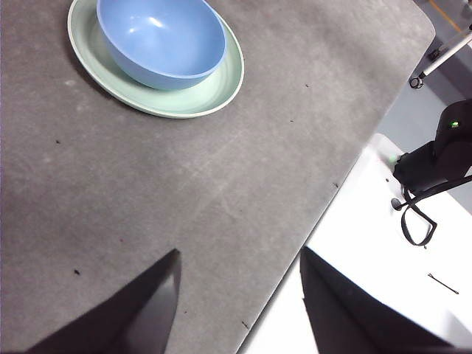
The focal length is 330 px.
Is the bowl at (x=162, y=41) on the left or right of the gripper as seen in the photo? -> left
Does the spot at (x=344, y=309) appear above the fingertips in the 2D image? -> no
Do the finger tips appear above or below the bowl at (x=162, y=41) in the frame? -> below
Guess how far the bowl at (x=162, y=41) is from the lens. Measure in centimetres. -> 40.9 cm
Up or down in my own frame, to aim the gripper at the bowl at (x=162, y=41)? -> up
